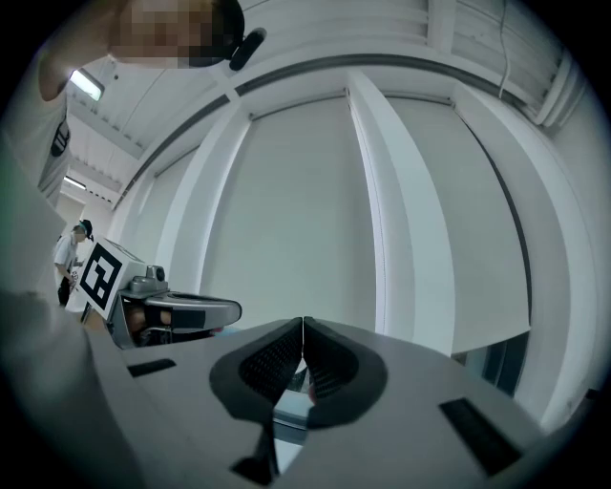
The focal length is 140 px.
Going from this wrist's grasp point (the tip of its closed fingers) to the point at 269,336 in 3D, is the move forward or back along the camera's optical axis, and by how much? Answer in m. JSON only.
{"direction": "back", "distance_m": 0.034}

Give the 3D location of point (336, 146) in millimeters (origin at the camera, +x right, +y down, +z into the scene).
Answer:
(151, -476, 601)

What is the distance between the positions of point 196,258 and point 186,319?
622mm

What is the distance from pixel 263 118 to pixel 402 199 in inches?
46.60

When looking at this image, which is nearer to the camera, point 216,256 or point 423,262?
point 423,262

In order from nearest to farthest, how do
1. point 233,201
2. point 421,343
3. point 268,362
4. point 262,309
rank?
point 268,362
point 421,343
point 262,309
point 233,201

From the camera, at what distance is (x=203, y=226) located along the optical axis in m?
0.631

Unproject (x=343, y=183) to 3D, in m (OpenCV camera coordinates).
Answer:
(0.151, -0.246, 0.533)

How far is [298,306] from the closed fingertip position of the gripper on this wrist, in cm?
37.4

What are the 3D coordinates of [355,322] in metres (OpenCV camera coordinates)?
(0.153, 0.230, 0.393)

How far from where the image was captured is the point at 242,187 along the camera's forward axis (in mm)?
677

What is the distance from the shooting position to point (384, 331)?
0.351 meters

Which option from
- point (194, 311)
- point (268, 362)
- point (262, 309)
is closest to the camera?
point (268, 362)

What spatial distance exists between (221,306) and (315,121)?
99.6 centimetres

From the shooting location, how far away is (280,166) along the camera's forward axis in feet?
2.131

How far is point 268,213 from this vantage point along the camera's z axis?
58.4cm

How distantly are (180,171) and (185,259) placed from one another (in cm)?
114.6

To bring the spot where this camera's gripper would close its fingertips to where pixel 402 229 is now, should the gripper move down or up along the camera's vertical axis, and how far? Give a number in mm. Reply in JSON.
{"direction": "up", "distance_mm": 89}

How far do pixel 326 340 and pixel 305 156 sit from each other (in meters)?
0.739

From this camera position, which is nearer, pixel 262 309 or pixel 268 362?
pixel 268 362

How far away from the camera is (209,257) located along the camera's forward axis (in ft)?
2.004

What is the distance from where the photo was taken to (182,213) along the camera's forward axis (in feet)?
1.718

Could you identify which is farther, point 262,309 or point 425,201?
point 262,309

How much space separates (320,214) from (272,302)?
0.359m

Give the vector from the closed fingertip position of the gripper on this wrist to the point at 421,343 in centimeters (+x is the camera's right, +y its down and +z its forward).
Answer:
(21.4, 12.0, 7.8)

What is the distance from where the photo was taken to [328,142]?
620mm

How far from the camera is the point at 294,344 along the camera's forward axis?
0.291ft
